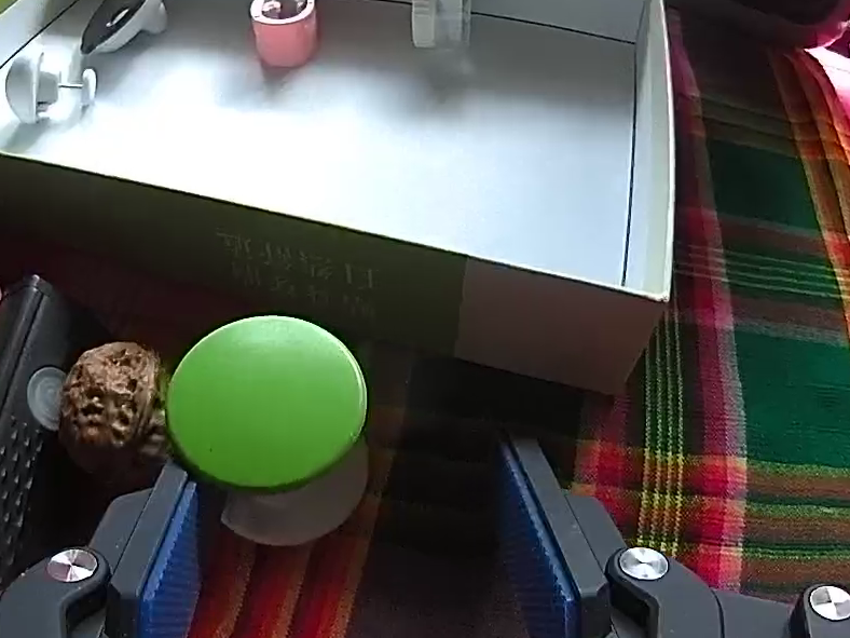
> Between the green knob and the image centre, which has the larger pixel x-coordinate, the centre or the object?
the centre
> In a per-half count of items, which half's total, right or left, does the green knob add to?
left
